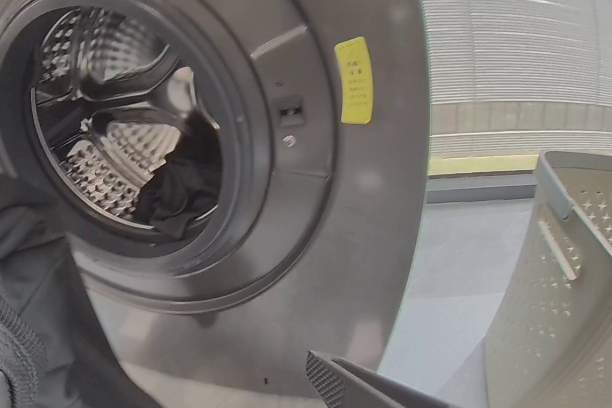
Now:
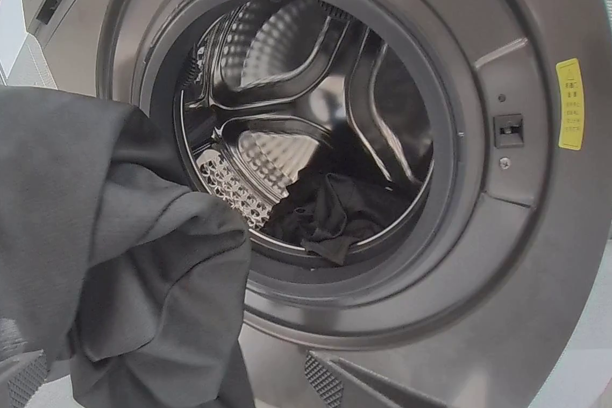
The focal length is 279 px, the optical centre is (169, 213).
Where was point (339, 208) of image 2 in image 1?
[181, 189]
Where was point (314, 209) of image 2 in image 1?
[162, 191]
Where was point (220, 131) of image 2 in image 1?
[89, 122]
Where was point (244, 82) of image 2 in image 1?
[108, 75]
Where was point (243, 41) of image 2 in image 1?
[105, 34]
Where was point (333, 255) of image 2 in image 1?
[173, 231]
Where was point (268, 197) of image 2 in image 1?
[137, 181]
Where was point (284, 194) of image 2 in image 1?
[150, 177]
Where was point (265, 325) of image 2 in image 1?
[127, 299]
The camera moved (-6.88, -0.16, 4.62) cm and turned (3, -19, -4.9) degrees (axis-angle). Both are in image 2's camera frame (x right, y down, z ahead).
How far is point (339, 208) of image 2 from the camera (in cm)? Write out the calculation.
Match in image 1: (181, 189)
Lens distortion: too large to triangulate
Estimated depth ≈ 32.1 cm
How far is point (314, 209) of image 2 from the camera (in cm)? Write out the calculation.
Match in image 1: (162, 191)
Lens distortion: too large to triangulate
Estimated depth ≈ 36.4 cm
